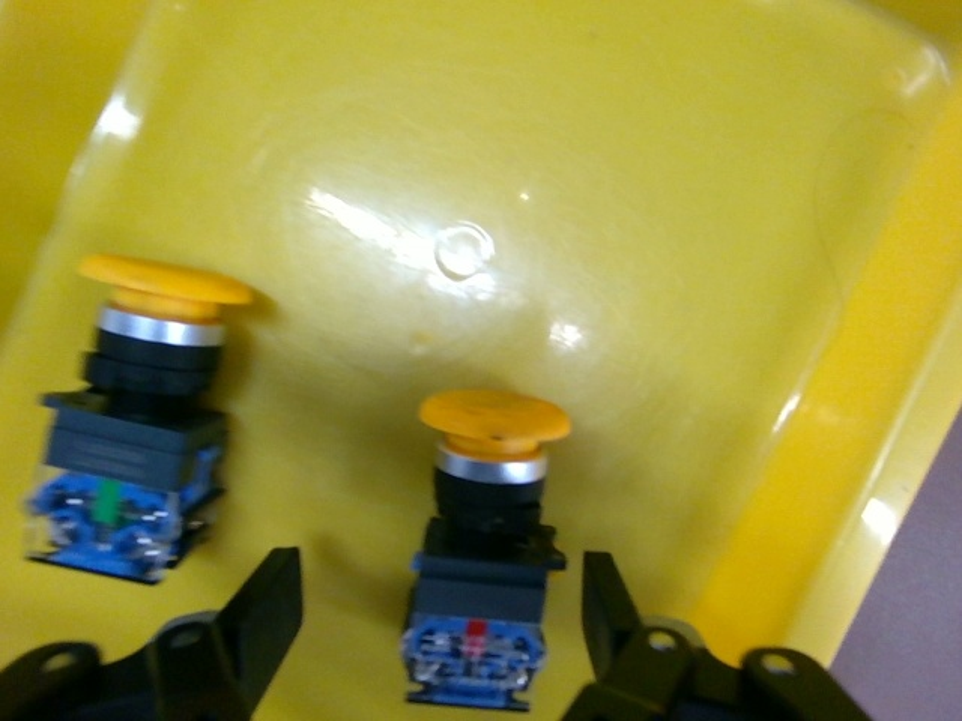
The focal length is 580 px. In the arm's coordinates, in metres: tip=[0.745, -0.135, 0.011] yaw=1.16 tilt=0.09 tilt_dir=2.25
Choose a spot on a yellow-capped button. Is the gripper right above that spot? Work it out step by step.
Yellow-capped button: at (478, 564)
Where the gripper would land: (446, 574)
Gap right in the picture ≈ 0.008 m
Gap up in the picture ≈ 0.011 m
Picture right, in the arm's axes = (cos(yaw), sin(yaw)) = (cos(1.16), sin(1.16)) = (0.399, 0.917)
Picture up, in the arm's axes = (-sin(yaw), cos(yaw)) = (-0.917, 0.399)
Move = gap right * picture right + gap up * picture up = 0.008 * (0.399, 0.917) + 0.011 * (-0.917, 0.399) = (-0.007, 0.012) m
Target = tip + move = (0.745, -0.135) + (-0.007, 0.012) = (0.738, -0.123) m
Distance to move = sqrt((-0.007)^2 + 0.012^2) = 0.014 m
Lined up (within 0.02 m)? 0.014 < 0.02, so yes
